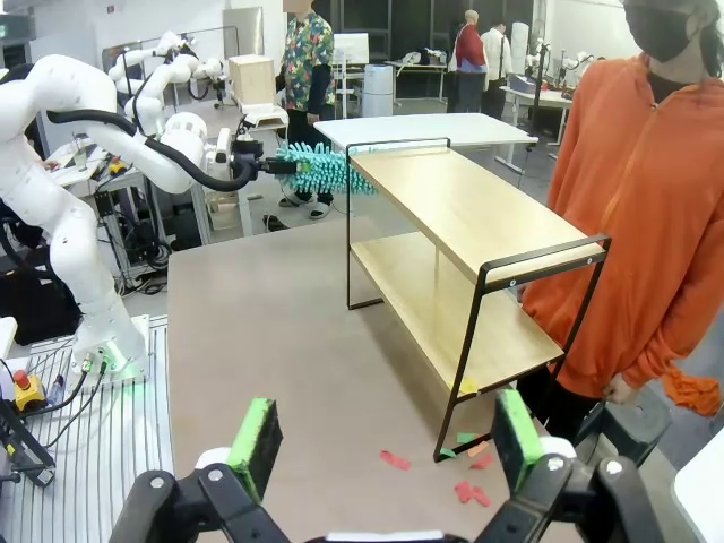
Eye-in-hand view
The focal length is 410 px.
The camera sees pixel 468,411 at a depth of 64 centimeters.
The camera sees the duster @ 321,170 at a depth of 84 centimeters.
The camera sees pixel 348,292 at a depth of 88 centimeters.
